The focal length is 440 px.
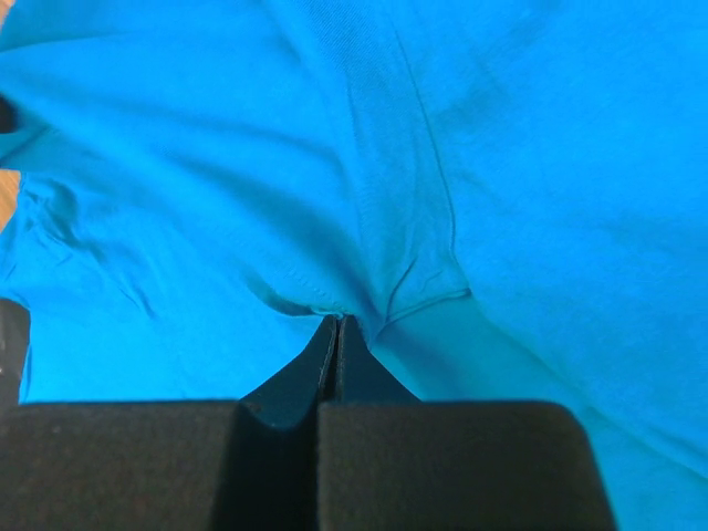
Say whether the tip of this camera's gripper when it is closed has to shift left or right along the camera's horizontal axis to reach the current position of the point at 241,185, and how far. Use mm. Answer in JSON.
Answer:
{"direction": "left", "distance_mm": 37}

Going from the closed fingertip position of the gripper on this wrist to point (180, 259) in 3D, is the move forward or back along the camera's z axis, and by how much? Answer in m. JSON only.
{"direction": "forward", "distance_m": 0.053}

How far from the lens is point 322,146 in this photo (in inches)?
6.07

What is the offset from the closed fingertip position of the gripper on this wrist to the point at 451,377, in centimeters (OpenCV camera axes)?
(4.0, 2.0, 0.9)

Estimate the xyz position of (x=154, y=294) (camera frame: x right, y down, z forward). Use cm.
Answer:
(-9.9, 1.3, 21.3)

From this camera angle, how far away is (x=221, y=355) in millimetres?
204

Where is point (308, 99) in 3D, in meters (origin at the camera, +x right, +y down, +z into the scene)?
(-0.017, -0.059, 0.151)

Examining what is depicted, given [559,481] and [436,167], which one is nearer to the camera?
[559,481]

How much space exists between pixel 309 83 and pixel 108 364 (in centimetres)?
19.5

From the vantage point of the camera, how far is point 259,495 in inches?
1.77

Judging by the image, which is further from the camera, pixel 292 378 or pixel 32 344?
pixel 32 344

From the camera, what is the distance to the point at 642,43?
11.3cm

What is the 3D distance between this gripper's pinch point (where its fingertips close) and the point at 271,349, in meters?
0.055

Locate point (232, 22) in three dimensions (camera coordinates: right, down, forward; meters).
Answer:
(-0.042, -0.084, 0.148)

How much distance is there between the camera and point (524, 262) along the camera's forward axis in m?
0.136

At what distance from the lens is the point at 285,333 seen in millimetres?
186

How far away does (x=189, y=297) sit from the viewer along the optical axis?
0.673 feet

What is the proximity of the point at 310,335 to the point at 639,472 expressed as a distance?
4.83 inches

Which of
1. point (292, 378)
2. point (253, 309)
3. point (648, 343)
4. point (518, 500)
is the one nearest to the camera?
point (518, 500)

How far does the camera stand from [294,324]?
17.9 centimetres

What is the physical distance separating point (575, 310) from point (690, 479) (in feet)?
0.208

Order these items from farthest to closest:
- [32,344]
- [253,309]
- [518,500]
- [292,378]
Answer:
[32,344]
[253,309]
[292,378]
[518,500]

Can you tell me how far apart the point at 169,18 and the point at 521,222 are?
13.8cm

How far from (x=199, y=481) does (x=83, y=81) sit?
0.166 metres

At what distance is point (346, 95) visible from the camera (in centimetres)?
14.0

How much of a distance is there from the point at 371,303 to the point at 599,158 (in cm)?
8.5

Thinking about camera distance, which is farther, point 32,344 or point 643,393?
point 32,344
